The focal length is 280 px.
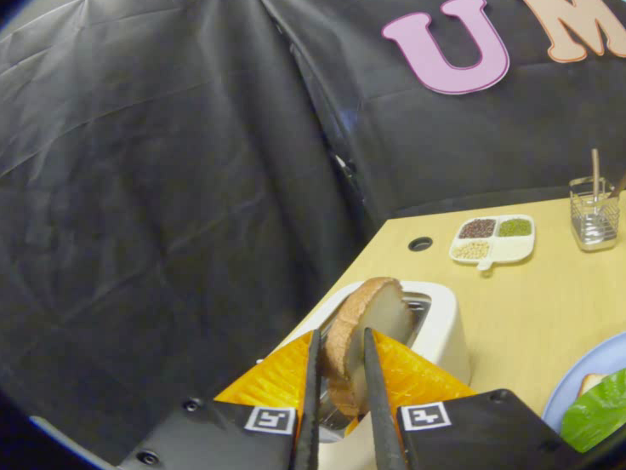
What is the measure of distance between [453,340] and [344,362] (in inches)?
3.69

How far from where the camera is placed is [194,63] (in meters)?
0.572

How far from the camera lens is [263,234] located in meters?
0.701

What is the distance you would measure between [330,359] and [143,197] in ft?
1.894

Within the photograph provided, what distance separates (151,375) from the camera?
487 mm

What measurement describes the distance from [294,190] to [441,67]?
22.56 inches

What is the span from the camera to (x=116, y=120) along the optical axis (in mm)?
471

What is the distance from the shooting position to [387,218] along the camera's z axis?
2.857 ft

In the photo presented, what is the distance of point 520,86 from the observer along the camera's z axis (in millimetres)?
451

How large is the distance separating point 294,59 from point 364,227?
70.4 centimetres

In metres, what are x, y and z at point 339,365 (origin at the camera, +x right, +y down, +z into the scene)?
(0.011, 0.068, 0.114)

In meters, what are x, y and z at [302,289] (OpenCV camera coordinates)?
(-0.032, 0.178, 0.776)

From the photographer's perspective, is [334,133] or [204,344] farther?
[334,133]

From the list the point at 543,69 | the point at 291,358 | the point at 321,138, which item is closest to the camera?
the point at 291,358

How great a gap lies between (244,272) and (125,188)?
1.190 ft

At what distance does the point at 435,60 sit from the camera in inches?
21.74

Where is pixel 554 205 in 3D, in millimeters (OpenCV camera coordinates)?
(536, -69, 448)

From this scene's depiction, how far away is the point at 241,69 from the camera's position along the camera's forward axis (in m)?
0.654

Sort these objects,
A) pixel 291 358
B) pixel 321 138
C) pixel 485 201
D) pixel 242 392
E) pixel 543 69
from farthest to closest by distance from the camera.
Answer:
pixel 321 138
pixel 485 201
pixel 543 69
pixel 291 358
pixel 242 392

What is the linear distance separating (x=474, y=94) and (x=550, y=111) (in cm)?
21.6

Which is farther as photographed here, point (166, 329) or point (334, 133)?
point (334, 133)

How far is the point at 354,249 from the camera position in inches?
34.48
